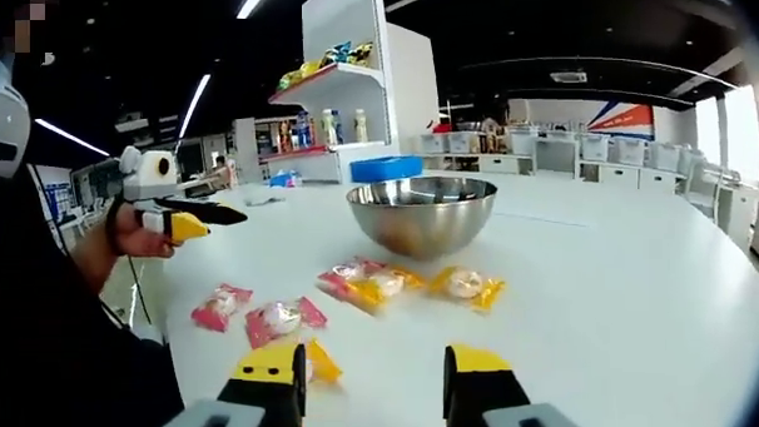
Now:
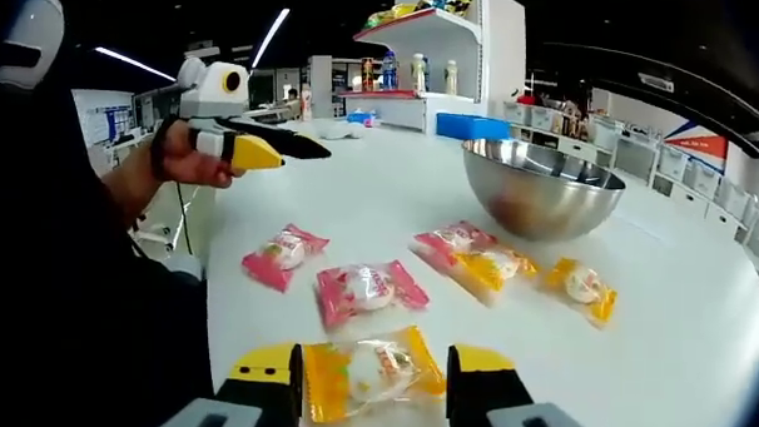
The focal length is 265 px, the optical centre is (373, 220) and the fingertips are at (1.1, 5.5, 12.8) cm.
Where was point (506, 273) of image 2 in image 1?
[389, 290]
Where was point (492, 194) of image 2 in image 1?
[376, 231]
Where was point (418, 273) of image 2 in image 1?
[320, 302]
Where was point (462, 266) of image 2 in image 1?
[354, 290]
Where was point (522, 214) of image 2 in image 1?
[404, 240]
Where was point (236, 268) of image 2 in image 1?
[188, 321]
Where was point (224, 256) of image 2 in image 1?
[178, 314]
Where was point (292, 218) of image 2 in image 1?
[224, 277]
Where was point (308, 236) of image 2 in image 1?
[237, 289]
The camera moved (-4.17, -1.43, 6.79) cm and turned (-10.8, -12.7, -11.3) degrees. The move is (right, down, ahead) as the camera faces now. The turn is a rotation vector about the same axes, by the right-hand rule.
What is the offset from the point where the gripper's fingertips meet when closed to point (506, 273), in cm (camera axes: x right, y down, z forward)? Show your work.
In image 1: (389, 290)
Lens distortion: too large to triangulate
Depth by eye ≈ 18.8 cm
Right of the camera ≈ 10.5 cm
Down from the camera ≈ 4.2 cm
From the fingertips = (right, down, depth) - fingertips = (10.5, 4.2, 18.8) - (1.1, 5.5, 12.8) = (9.4, -1.3, 6.0) cm
Between the fingers? no
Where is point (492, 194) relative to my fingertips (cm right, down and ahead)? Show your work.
In image 1: (376, 231)
Lens distortion: too large to triangulate
Depth by eye ≈ 22.8 cm
Right of the camera ≈ 11.1 cm
Down from the camera ≈ -2.4 cm
From the fingertips = (right, down, depth) - fingertips = (11.1, -2.4, 22.8) - (1.1, 5.5, 12.8) = (10.0, -7.9, 10.0) cm
Between the fingers? no
